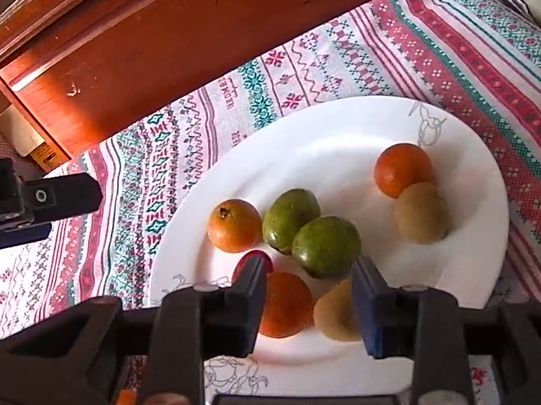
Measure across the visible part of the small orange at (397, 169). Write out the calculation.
Real span: about 2.9 cm
Edges: (374, 179), (428, 158)
Apparent span = sqrt((428 - 374)^2 + (179 - 158)^2) = 58 px
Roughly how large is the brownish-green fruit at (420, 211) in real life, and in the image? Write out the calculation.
Real span: about 2.8 cm
Edges: (414, 183), (427, 242)
Apparent span = sqrt((427 - 414)^2 + (242 - 183)^2) = 60 px
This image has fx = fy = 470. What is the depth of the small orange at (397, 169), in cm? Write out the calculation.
Depth = focal length * real span / apparent span = 470 * 2.9 / 58 = 23.5 cm
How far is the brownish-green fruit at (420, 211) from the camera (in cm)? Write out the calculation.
Depth = focal length * real span / apparent span = 470 * 2.8 / 60 = 21.9 cm
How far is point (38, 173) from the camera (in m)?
0.607
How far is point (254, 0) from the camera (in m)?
0.366
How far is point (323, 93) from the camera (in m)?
0.341
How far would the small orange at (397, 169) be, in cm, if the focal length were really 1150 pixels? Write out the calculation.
Depth = focal length * real span / apparent span = 1150 * 2.9 / 58 = 57.5 cm
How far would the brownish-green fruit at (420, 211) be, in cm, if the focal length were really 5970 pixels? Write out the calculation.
Depth = focal length * real span / apparent span = 5970 * 2.8 / 60 = 278.6 cm
